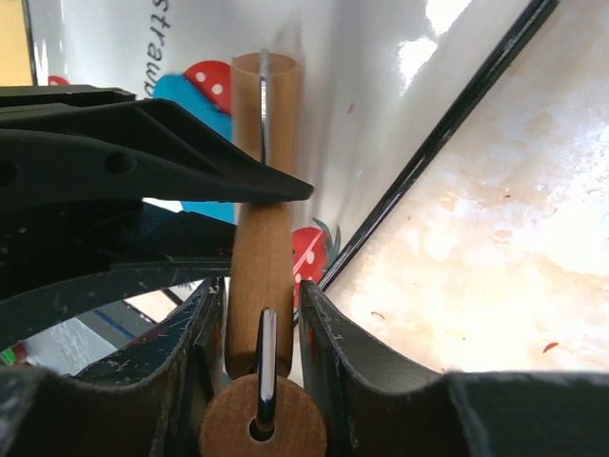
> In this picture, how far from the camera is the spot at pixel 460,153 in cm? Round it. Digits only.
18
> Can you tell how far the spot at pixel 261,431 is from the camera in cm? Round it. Digits only.
8
> What distance is the spot at pixel 86,285 from the camera at in cm? Round it. Digits only.
14
> how far away is the spot at pixel 261,431 from the spot at pixel 354,113
Use cm. Round it. Digits only.
15
> Which of the spot at pixel 495,332 and the spot at pixel 178,121 is at the front, depth-wise?
spot at pixel 178,121
> How far off is the spot at pixel 208,70 from whoever took this picture in cm? Round it. Digits only.
22
> So is the spot at pixel 354,113 further from the camera than 40 centimetres, would you say? (yes/no)
No
> In three-dimensional space, how far apart are the spot at pixel 178,121 and the spot at pixel 495,332 in cm? Round it. Digits only.
19
